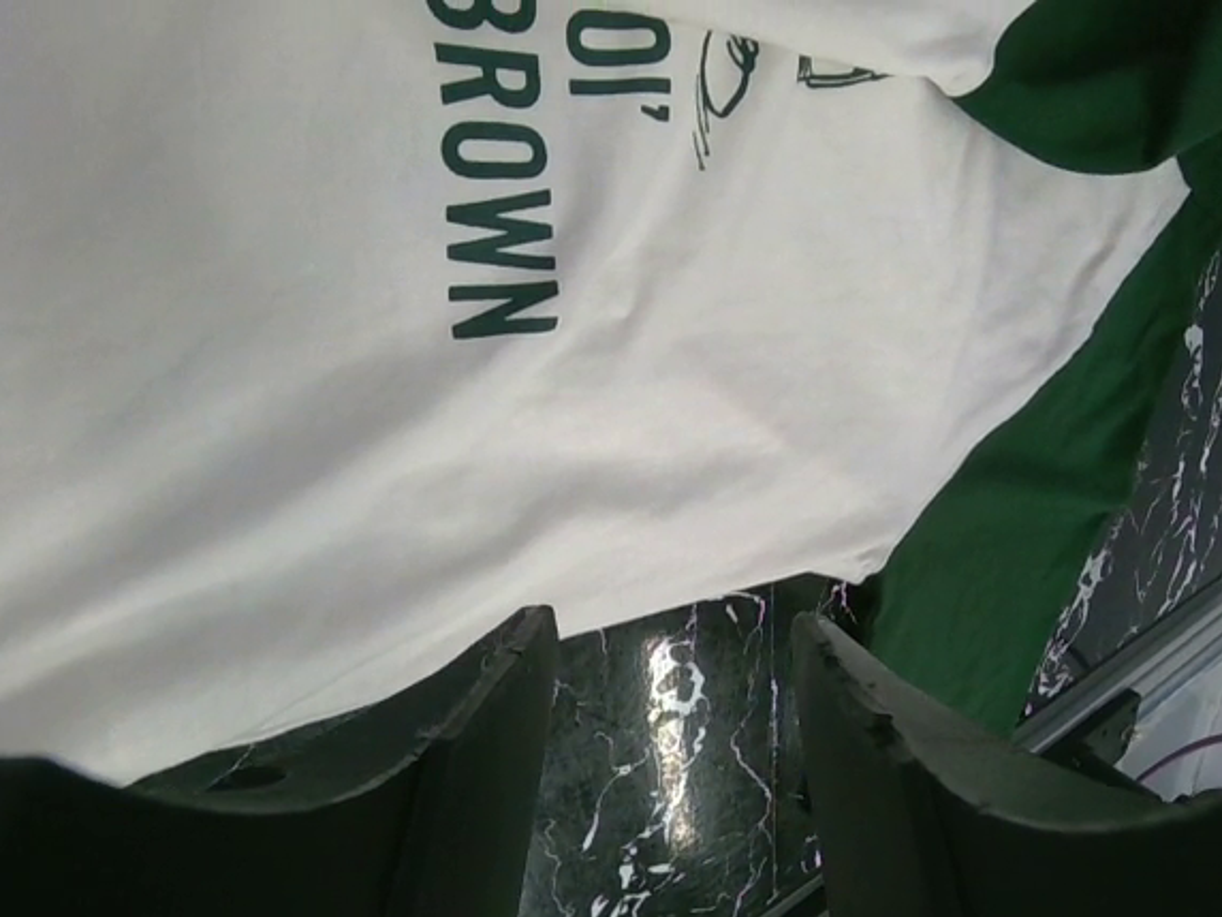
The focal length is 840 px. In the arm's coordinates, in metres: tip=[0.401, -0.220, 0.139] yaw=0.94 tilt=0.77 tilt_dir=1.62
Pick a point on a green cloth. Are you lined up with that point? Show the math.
Green cloth: at (975, 586)
Where the gripper would land, going straight down: (429, 453)
Offset right in the picture ~ 0.289 m
Offset up in the picture ~ -0.133 m
Picture right, in the arm's axes = (cos(yaw), sin(yaw)) = (cos(0.94), sin(0.94)) = (0.590, 0.808)
Picture up, in the arm's axes = (-sin(yaw), cos(yaw)) = (-0.808, 0.590)
Move = offset right * picture right + offset up * picture up = 0.289 * (0.590, 0.808) + (-0.133) * (-0.808, 0.590) = (0.278, 0.155) m
New position = tip + move = (0.401, -0.220) + (0.278, 0.155) = (0.679, -0.065) m
Length of the move = sqrt(0.278**2 + 0.155**2) = 0.318 m
Lined up (within 0.02 m)? 0.318 >= 0.02, so no
